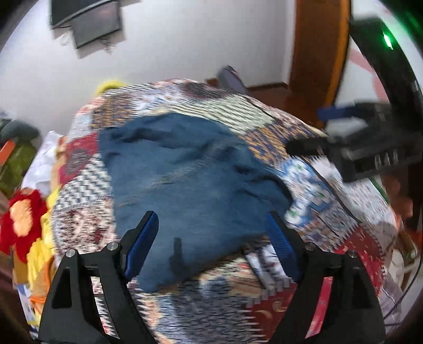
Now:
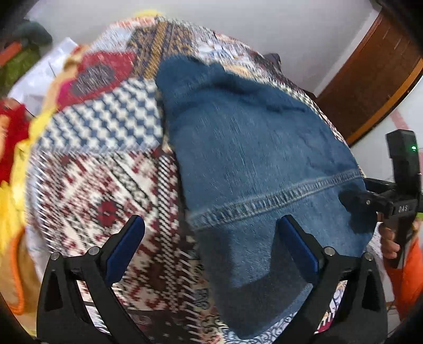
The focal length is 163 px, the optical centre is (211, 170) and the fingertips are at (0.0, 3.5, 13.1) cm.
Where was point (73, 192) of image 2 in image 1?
[79, 230]
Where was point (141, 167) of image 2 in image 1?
[109, 204]
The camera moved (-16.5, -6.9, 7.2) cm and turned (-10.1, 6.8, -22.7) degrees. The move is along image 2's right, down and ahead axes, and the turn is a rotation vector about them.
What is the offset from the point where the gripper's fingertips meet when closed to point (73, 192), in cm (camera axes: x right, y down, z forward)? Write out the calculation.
In image 1: (79, 230)
Lens distortion: too large to triangulate
Depth ≈ 15.9 cm
Right of the camera ≈ -18.8 cm
Down from the camera ≈ 2.9 cm
Offset = (right, down, depth) - fingertips = (-18.8, 2.9, 15.9) - (0.0, 3.5, 13.1) = (-18.8, -0.6, 2.8) cm
Would the fingertips close on that exact spot? no
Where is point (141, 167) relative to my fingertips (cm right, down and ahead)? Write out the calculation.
In image 1: (109, 204)
Lens distortion: too large to triangulate
Depth ≈ 19.4 cm
Right of the camera ≈ -9.0 cm
Down from the camera ≈ -0.4 cm
Offset = (right, down, depth) - fingertips = (-9.0, -0.4, 19.4) - (0.0, 3.5, 13.1) = (-9.0, -3.9, 6.3) cm
Would the fingertips close on that exact spot? no
